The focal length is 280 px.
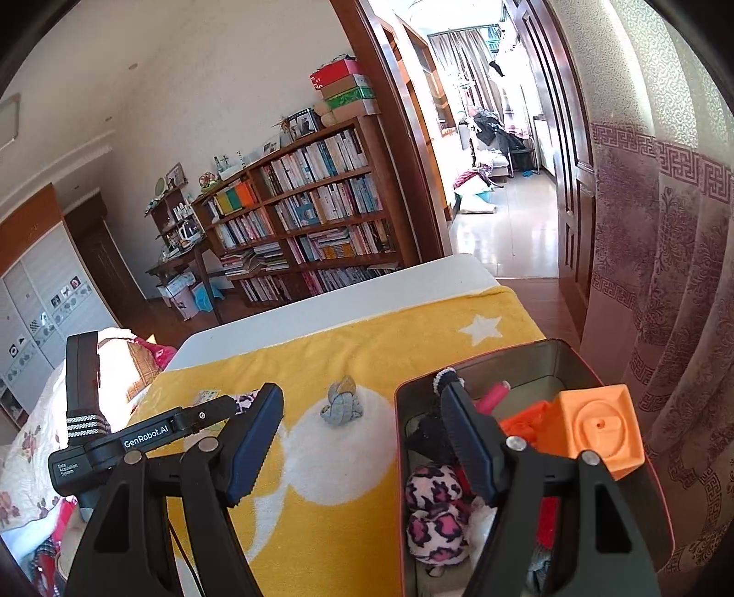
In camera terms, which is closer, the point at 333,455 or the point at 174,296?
the point at 333,455

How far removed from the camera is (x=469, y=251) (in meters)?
2.06

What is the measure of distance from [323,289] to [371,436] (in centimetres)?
171.7

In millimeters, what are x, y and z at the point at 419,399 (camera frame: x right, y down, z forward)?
(56, 84, 262)

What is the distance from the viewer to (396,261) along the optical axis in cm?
153.3

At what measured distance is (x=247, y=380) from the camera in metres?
0.43

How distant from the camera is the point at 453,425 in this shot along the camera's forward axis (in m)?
0.10

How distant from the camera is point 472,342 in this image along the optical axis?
34.2 cm

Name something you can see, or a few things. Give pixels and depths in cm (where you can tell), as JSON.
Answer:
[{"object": "black fuzzy toy", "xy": [429, 434], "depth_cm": 19.9}, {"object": "leopard-print plush", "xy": [434, 515], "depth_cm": 14.7}, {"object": "red tin", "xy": [398, 441]}, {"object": "orange block", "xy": [597, 425]}]

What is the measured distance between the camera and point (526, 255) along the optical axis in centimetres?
175.8

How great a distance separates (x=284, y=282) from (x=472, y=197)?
214.9cm

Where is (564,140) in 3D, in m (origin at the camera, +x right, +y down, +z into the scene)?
(0.837, -0.712, 0.769)

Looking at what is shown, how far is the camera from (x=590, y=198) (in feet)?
2.27

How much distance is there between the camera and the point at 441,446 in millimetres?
192

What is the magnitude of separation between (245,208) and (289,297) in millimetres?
766

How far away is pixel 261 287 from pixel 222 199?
2.638 feet

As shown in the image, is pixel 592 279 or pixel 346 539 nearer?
pixel 346 539
